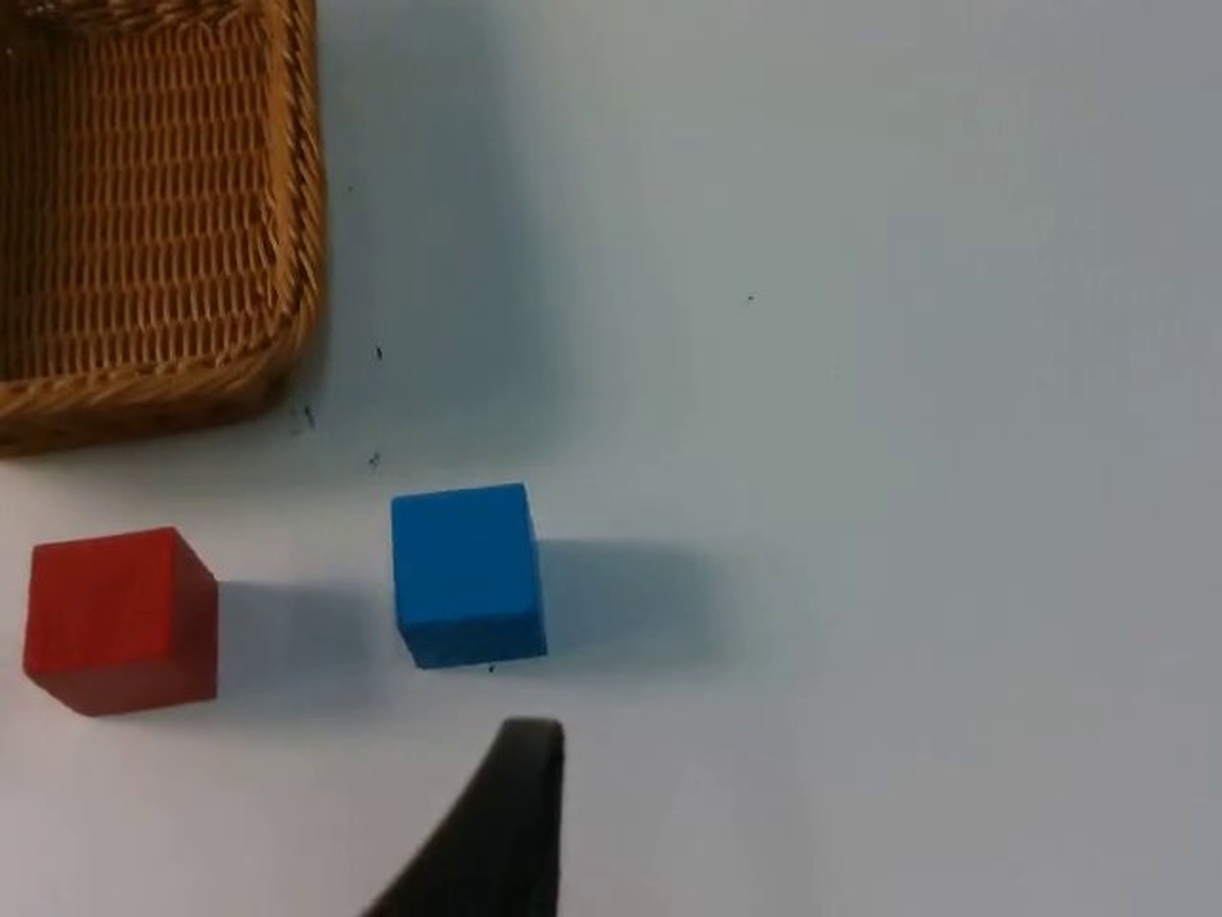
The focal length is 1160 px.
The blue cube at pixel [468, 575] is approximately 2.0 inches in width.
